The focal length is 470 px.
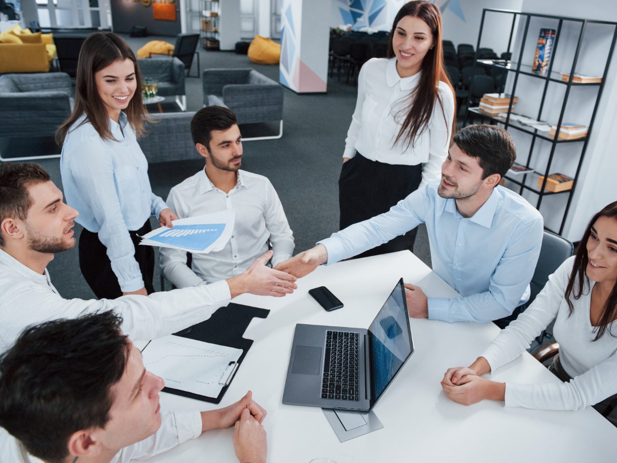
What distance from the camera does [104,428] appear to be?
95cm

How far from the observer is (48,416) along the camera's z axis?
0.87 metres

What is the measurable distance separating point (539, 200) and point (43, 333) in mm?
3799

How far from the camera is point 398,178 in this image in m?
2.59

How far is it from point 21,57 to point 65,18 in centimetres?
898

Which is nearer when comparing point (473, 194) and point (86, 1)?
point (473, 194)

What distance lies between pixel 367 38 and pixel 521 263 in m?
9.76

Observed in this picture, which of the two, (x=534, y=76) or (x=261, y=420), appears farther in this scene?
(x=534, y=76)

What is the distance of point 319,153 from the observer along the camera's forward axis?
6057mm

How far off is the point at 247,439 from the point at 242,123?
533 centimetres

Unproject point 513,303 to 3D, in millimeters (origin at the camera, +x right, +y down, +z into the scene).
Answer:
(824, 290, 1876)

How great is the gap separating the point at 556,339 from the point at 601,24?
8.86ft

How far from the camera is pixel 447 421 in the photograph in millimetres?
1367

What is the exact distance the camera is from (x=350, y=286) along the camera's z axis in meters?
1.98

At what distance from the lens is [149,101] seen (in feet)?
19.9

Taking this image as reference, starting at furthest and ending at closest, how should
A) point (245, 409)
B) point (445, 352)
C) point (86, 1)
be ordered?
point (86, 1), point (445, 352), point (245, 409)

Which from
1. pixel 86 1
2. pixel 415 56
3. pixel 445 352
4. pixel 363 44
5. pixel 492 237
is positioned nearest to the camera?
pixel 445 352

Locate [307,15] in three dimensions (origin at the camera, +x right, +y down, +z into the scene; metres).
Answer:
(-0.01, -3.81, 8.27)

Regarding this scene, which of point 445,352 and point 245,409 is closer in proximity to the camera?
point 245,409

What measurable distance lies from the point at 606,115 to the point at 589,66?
0.39 meters

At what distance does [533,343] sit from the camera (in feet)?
7.62

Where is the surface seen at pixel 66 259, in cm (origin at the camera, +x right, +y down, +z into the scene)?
(-183, 21, 359)

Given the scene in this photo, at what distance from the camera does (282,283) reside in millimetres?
1785
